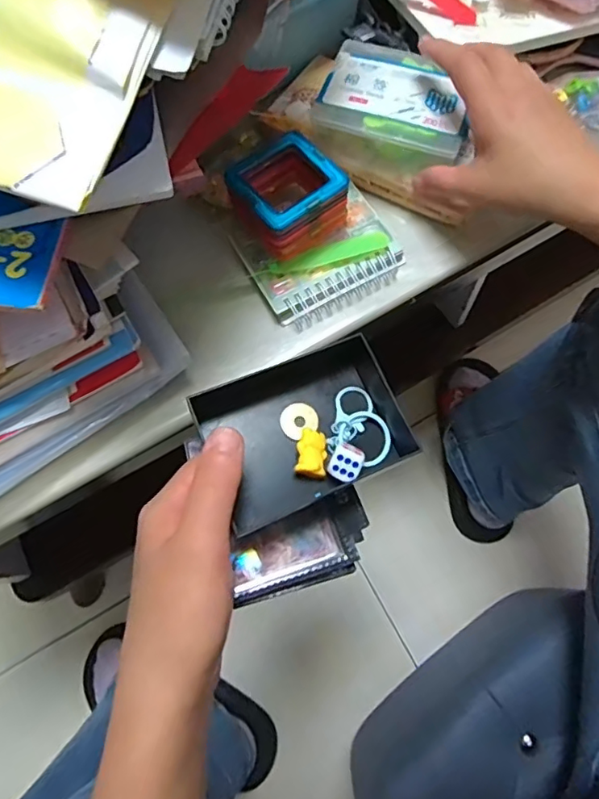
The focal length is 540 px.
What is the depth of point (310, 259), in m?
0.388
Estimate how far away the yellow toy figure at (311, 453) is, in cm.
28.8
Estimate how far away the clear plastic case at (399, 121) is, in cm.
40.9
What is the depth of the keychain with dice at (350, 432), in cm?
29.4
